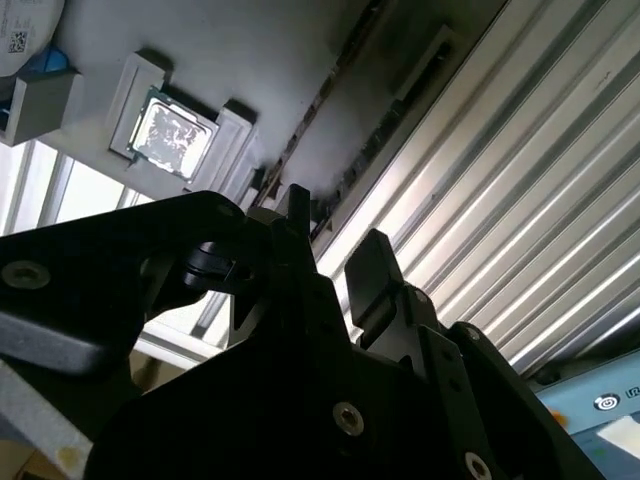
Given the surface at [466, 111] and the surface at [434, 262], return the one farther from the camera.
Answer: the surface at [434, 262]
Given the surface at [58, 209] and the surface at [45, 22], return the one farther from the camera.
Answer: the surface at [58, 209]
Given the ram at [320, 99] and the surface at [279, 251], return the one farther from the camera.
Answer: the ram at [320, 99]
Given the surface at [601, 462] and the surface at [506, 187], return the one farther from the camera.
Answer: the surface at [601, 462]
how far away is the ram at [320, 99] from the surface at [434, 262]
No need to be exact.
Answer: 131 millimetres
